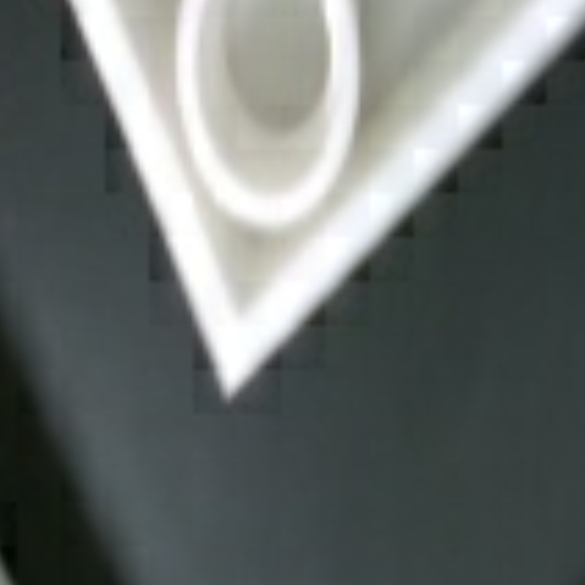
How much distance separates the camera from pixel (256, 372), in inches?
roughly 7.7 in
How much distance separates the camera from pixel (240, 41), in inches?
roughly 7.1 in
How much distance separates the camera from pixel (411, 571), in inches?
roughly 8.0 in
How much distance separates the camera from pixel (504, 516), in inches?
roughly 7.9 in
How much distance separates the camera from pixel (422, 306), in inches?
roughly 7.5 in
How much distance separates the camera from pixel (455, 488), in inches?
roughly 7.8 in
